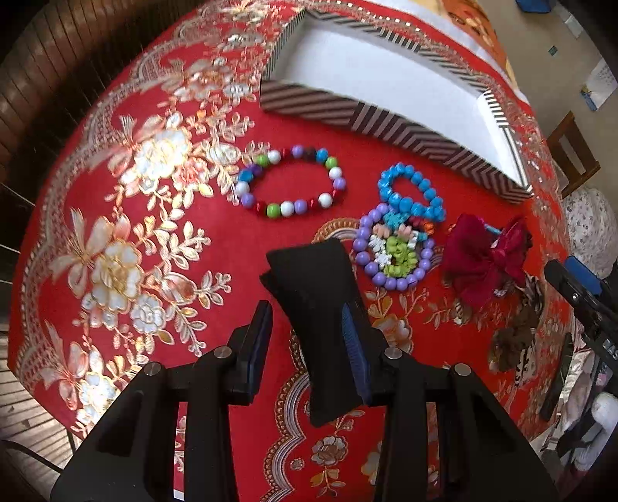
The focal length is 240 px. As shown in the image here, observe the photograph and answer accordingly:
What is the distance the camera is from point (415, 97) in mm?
227

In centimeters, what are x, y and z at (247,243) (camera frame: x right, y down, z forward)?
(-3.9, -0.7, 15.4)

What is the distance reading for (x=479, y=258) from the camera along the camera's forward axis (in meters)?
0.157

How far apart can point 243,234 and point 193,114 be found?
0.419 feet

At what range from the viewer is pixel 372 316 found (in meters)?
0.158

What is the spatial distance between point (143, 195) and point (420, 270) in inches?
8.60

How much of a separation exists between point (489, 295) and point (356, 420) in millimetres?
148

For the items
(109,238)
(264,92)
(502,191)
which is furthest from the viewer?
(502,191)

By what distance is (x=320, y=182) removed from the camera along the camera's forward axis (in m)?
0.173

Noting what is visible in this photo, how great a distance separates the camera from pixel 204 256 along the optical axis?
14.7cm

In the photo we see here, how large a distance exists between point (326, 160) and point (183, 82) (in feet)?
0.593

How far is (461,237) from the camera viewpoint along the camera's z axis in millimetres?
153

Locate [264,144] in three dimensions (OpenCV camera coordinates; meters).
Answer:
(-0.033, -0.086, 0.173)

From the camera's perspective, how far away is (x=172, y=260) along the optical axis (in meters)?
0.143

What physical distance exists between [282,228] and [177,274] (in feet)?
0.257

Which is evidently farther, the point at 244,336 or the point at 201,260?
the point at 201,260

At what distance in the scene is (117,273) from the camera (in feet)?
0.434

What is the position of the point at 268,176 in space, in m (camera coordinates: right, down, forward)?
(-0.027, -0.057, 0.167)

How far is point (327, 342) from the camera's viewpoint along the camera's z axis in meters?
0.126

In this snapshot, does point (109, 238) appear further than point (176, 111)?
No

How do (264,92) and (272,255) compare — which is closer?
(272,255)

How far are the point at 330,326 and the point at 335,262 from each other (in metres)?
0.037

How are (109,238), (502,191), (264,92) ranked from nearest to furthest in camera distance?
(109,238) → (264,92) → (502,191)
